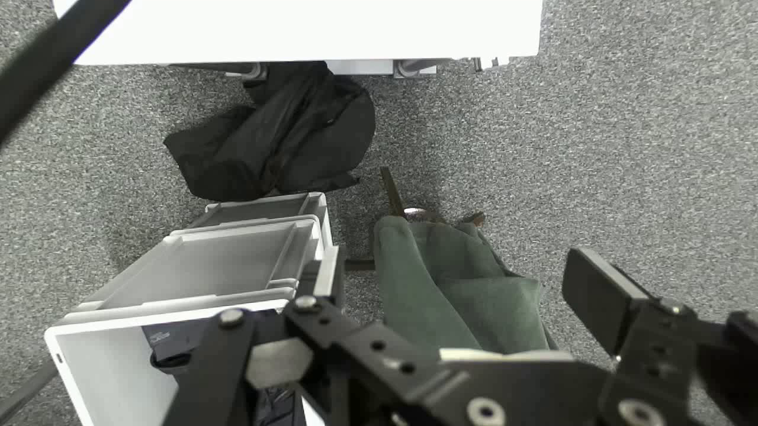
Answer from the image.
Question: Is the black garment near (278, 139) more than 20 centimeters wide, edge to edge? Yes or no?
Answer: yes

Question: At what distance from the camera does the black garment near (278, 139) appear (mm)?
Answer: Depth: 1090 millimeters.

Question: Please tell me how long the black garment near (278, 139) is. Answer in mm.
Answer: Roughly 635 millimeters.

